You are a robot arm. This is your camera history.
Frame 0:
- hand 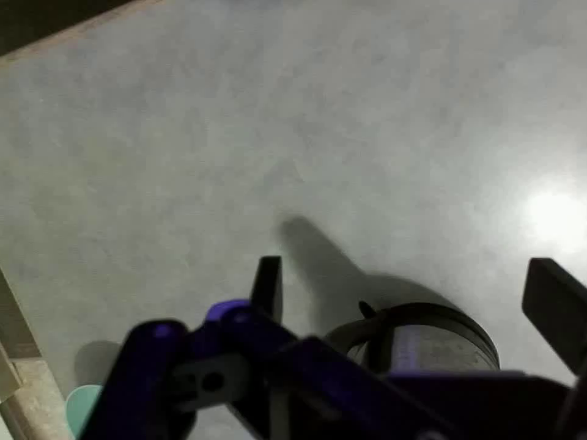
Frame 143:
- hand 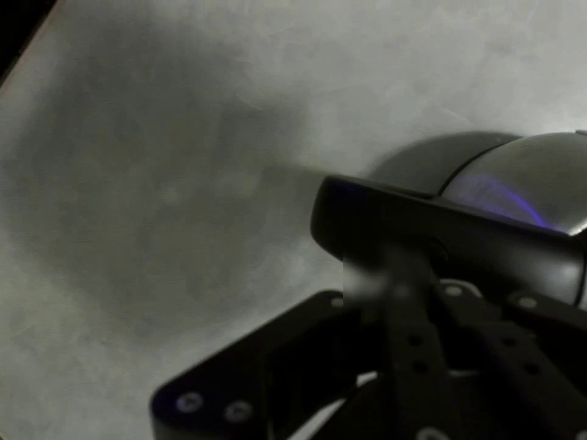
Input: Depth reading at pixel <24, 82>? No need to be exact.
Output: 0.48 metres
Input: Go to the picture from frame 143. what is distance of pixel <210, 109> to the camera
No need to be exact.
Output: 0.42 metres
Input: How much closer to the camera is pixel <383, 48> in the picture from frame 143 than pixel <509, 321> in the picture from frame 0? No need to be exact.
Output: 0.10 metres
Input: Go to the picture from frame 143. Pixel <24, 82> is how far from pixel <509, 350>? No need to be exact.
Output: 0.53 metres
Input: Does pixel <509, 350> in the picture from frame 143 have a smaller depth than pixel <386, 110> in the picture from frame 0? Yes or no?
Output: yes
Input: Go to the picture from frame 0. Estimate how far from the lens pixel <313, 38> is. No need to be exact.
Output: 0.44 metres
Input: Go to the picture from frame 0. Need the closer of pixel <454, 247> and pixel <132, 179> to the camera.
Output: pixel <454, 247>
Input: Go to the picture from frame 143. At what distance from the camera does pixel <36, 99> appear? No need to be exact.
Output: 0.47 metres
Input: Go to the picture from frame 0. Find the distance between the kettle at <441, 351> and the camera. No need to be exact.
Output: 0.42 metres
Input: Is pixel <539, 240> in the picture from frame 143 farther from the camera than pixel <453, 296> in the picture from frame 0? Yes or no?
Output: no
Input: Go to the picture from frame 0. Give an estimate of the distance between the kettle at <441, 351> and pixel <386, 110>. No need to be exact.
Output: 0.24 metres
